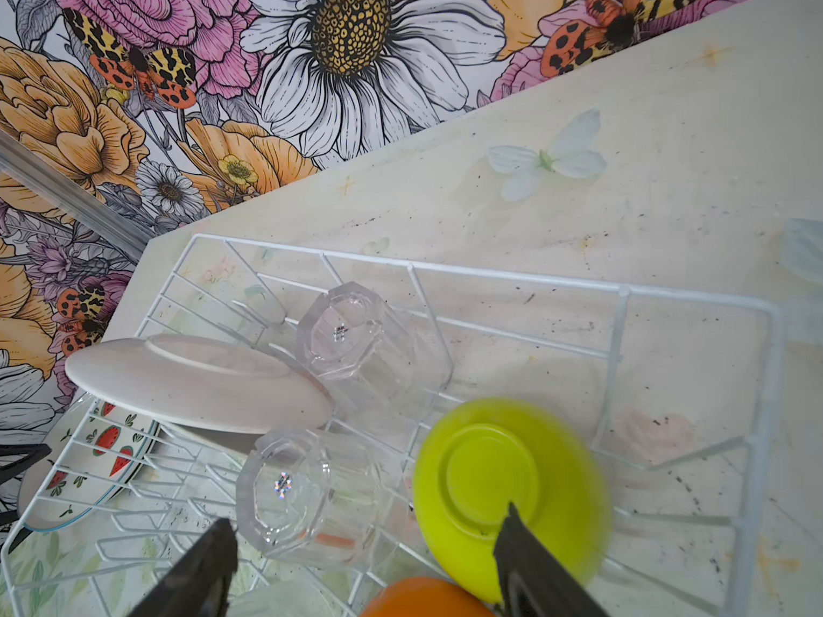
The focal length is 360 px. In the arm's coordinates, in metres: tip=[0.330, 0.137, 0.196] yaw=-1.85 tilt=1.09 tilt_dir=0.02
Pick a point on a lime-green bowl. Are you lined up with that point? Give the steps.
Lime-green bowl: pixel (501, 454)
Where the gripper would land if lowered straight down: (474, 550)
Gap right in the image ≈ 0.022 m
Gap up in the image ≈ 0.039 m
Image right, in the arm's axes = (cos(yaw), sin(yaw)) = (cos(-1.85), sin(-1.85)) = (-0.276, -0.961)
Image up, in the arm's axes = (-sin(yaw), cos(yaw)) = (0.961, -0.276)
Move = gap right × image right + gap up × image up = 0.022 × (-0.276, -0.961) + 0.039 × (0.961, -0.276) = (0.031, -0.032) m
New position = tip + move = (0.330, 0.137) + (0.031, -0.032) = (0.361, 0.105) m
Distance to move = √(0.031² + (-0.032)²) = 0.045 m
Lined up (within 0.02 m)? 0.045 ≥ 0.02, so no
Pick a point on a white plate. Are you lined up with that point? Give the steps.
White plate: pixel (200, 383)
Where the gripper would land if lowered straight down: (474, 550)
Gap right in the image ≈ -0.144 m
Gap up in the image ≈ 0.090 m
Image right, in the arm's axes = (cos(yaw), sin(yaw)) = (cos(-1.85), sin(-1.85)) = (-0.276, -0.961)
Image up, in the arm's axes = (-sin(yaw), cos(yaw)) = (0.961, -0.276)
Move = gap right × image right + gap up × image up = -0.144 × (-0.276, -0.961) + 0.090 × (0.961, -0.276) = (0.126, 0.114) m
New position = tip + move = (0.330, 0.137) + (0.126, 0.114) = (0.456, 0.251) m
Distance to move = √(0.126² + 0.114²) = 0.170 m
Lined up (within 0.02 m)? 0.170 ≥ 0.02, so no
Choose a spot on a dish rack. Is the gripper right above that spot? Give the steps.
Dish rack: pixel (606, 351)
Where the gripper would land if lowered straight down: (474, 550)
Gap right in the image ≈ 0.092 m
Gap up in the image ≈ 0.113 m
Image right, in the arm's axes = (cos(yaw), sin(yaw)) = (cos(-1.85), sin(-1.85)) = (-0.276, -0.961)
Image up, in the arm's axes = (-sin(yaw), cos(yaw)) = (0.961, -0.276)
Move = gap right × image right + gap up × image up = 0.092 × (-0.276, -0.961) + 0.113 × (0.961, -0.276) = (0.083, -0.120) m
New position = tip + move = (0.330, 0.137) + (0.083, -0.120) = (0.413, 0.017) m
Distance to move = √(0.083² + (-0.120)²) = 0.146 m
Lined up (within 0.02 m)? 0.146 ≥ 0.02, so no
